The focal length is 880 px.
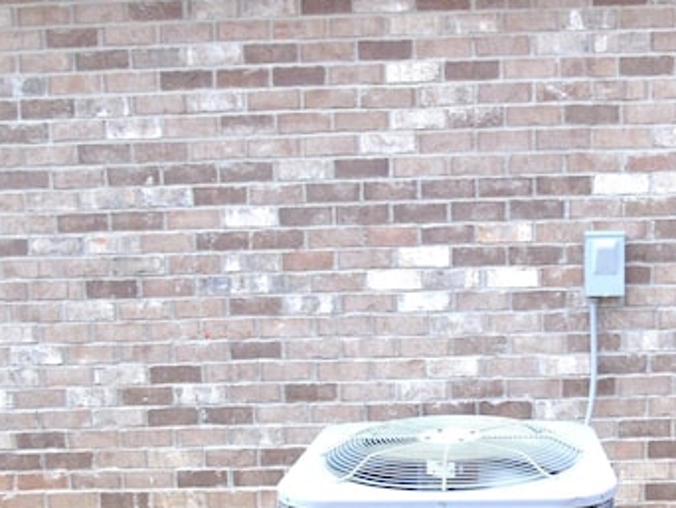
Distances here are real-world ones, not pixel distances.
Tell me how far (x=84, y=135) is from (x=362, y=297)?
1.16 meters

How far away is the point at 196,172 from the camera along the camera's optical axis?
3275 mm

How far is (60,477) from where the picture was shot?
3.40m

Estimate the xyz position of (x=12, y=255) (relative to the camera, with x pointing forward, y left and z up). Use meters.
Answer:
(3.38, 1.17, -0.01)

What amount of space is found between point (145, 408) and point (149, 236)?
2.09ft

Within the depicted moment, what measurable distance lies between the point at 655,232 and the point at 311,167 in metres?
1.25

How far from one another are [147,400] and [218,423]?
28 cm

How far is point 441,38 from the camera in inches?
123

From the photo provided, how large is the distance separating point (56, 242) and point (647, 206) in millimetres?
2139

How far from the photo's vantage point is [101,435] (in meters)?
3.37

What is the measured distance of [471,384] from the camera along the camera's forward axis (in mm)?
3149

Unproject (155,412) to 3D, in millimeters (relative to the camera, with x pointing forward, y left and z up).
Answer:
(3331, 670, -589)

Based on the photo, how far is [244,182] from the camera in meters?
3.24

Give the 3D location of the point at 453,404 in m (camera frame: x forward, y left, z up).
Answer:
(3.16, -0.42, -0.55)

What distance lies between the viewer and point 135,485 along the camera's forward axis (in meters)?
3.36

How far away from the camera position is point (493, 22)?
3103mm

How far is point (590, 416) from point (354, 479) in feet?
4.37

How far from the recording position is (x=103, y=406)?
132 inches
